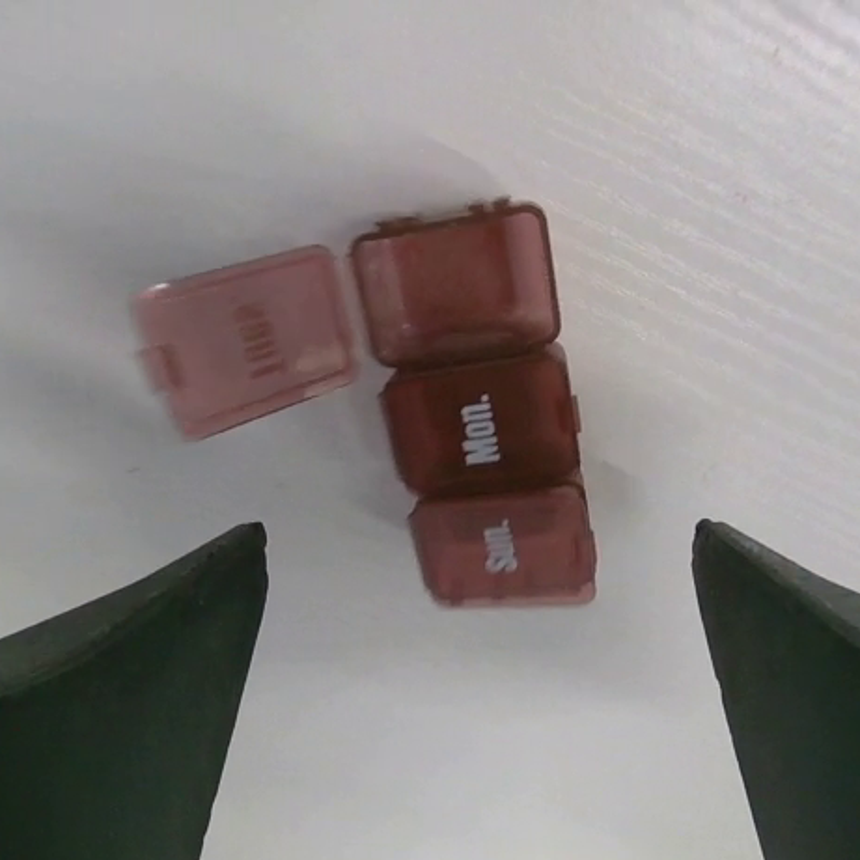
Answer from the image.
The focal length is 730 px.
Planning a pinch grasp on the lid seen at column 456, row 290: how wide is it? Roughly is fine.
4 centimetres

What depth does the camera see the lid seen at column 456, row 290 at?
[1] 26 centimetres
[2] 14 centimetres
2

